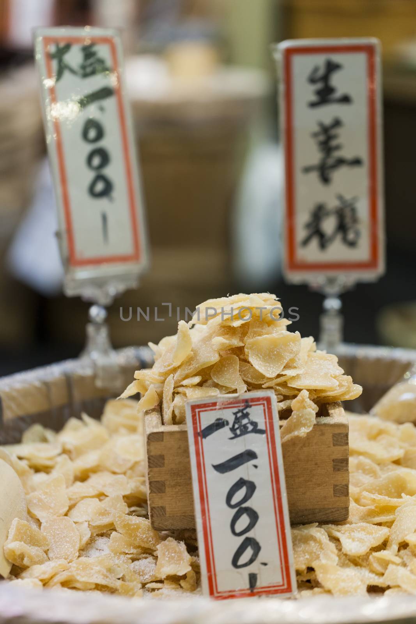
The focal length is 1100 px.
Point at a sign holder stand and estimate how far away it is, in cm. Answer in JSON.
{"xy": [91, 176], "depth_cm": 62.9}
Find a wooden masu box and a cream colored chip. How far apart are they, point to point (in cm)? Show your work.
Wooden masu box: at (300, 470), depth: about 51.6 cm
Cream colored chip: at (358, 536), depth: about 51.3 cm
Gap in the image plane: about 4.1 cm
Depth gap = 51.6 - 51.3 = 0.3 cm
Total distance = sqrt(gap in the image plane^2 + depth gap^2) = sqrt(4.1^2 + 0.3^2) = 4.1 cm
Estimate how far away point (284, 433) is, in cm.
50.3
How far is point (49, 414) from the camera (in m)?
0.643
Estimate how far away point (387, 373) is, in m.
0.665
